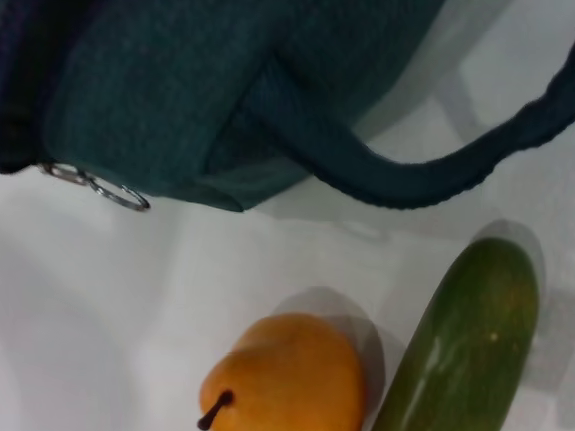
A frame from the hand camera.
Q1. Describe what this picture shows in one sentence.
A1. A dark teal fabric bag with a strap and metal rings lies on a white surface near an orange-yellow pear and a green cucumber.

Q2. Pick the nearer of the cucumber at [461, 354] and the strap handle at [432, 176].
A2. the strap handle

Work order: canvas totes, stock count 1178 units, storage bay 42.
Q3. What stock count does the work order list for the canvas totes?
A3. 1178 units

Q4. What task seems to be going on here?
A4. A robot or hand-held gripper seems to be handling or sorting items on a white surface, though the exact task isn't clear.

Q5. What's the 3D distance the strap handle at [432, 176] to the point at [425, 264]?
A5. 11.1cm

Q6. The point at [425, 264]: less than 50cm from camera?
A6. yes

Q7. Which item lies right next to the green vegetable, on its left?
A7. A yellow-orange pear lies next to the green cucumber.

